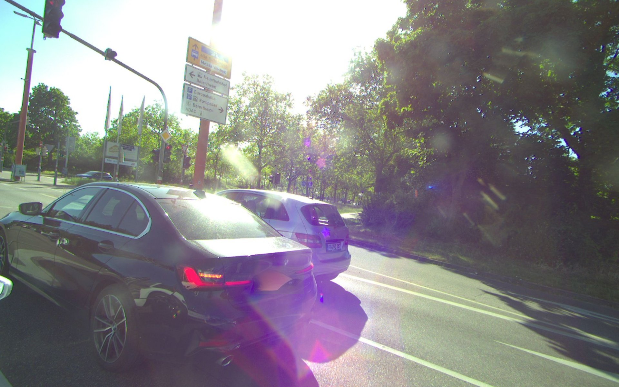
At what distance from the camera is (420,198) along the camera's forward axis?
54.5ft

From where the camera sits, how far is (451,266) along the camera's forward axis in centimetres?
1049

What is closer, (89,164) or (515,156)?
(515,156)

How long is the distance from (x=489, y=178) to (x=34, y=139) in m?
63.4

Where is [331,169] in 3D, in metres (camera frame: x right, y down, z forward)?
(2.02, -3.04, 30.55)

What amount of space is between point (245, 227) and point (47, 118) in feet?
227

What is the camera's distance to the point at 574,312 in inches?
262

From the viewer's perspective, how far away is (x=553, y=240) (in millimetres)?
10971

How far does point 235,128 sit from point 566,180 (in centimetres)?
2883

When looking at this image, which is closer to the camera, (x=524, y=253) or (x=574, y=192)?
(x=524, y=253)

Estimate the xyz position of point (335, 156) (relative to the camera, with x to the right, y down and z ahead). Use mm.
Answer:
(2487, -4420, 32131)

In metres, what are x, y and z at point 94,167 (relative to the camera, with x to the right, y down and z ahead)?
(-41.72, -6.40, 61.31)

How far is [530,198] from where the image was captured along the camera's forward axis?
14654 mm

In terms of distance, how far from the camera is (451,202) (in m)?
15.5

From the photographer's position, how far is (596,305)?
7.77 meters

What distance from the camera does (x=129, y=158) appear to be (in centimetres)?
3478

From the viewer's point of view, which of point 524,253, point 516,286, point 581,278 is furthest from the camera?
point 524,253

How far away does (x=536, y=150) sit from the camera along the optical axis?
10.9 meters

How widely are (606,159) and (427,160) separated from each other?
5.66 m

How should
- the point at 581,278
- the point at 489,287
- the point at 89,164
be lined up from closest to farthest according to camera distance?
the point at 489,287 < the point at 581,278 < the point at 89,164

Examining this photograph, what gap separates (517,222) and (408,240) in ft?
13.7

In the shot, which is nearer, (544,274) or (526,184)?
(544,274)

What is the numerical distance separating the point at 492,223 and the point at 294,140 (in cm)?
2307
